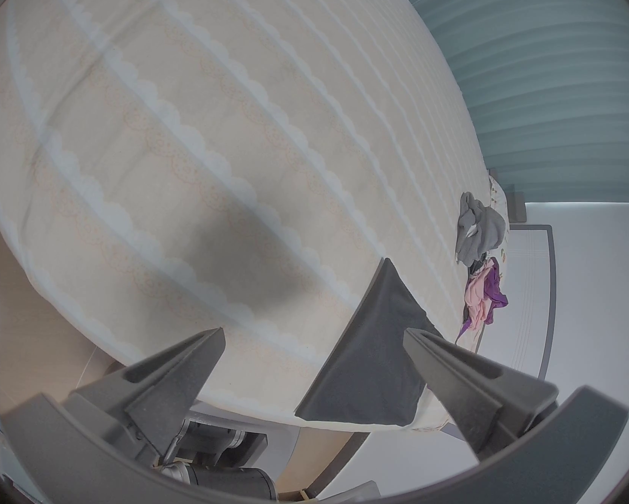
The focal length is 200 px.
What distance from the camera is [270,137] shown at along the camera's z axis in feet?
0.497

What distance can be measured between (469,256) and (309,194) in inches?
19.23

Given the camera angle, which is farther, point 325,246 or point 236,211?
point 325,246

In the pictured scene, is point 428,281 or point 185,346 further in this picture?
point 428,281

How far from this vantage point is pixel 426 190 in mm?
330

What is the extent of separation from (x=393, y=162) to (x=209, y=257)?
0.881 ft

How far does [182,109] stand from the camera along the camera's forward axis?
10.7cm

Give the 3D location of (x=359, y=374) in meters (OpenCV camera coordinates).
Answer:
(0.057, 0.158, 0.226)

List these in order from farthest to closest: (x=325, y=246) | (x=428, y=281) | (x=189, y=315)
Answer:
(x=428, y=281) → (x=325, y=246) → (x=189, y=315)

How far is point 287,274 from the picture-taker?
0.566ft

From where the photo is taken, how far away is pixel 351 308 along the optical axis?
0.740 ft

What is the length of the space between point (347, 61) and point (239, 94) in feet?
0.605

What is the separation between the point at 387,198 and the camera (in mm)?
254

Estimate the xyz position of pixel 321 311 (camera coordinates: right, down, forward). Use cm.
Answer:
(0.7, 6.1, 19.9)

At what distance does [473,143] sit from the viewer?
70.3 cm

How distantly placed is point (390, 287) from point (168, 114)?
297 millimetres

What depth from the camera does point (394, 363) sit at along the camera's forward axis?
274 mm

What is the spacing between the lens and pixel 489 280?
0.531m

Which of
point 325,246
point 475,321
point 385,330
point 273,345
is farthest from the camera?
point 475,321

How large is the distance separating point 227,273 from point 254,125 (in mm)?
123

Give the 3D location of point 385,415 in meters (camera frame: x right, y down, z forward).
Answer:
(0.127, 0.298, 0.284)

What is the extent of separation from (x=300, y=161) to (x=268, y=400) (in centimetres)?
23.7

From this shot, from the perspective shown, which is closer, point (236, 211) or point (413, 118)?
point (236, 211)
